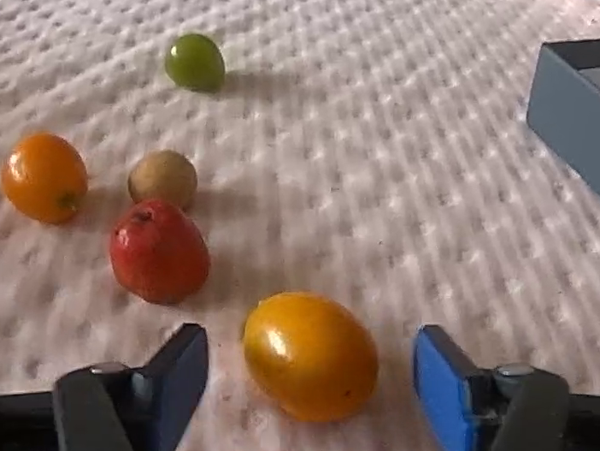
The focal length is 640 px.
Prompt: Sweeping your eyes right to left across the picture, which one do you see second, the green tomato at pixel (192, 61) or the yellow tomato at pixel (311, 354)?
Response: the green tomato

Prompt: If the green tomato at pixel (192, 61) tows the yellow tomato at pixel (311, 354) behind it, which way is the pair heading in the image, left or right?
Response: left

